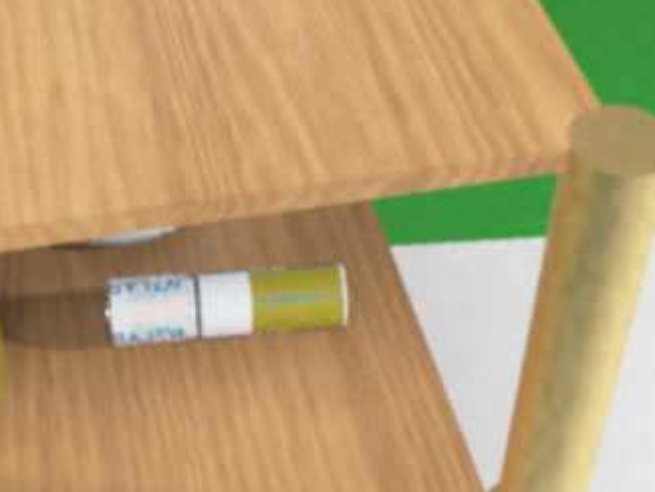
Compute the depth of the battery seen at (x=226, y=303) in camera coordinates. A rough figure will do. roughly 40 centimeters
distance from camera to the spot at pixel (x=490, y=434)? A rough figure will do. roughly 93 centimeters
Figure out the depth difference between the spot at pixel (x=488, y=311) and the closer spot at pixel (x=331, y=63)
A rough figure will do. roughly 74 centimeters
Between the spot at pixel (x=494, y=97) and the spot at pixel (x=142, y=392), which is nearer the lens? the spot at pixel (x=494, y=97)
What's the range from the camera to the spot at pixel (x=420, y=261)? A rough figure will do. roughly 104 centimeters
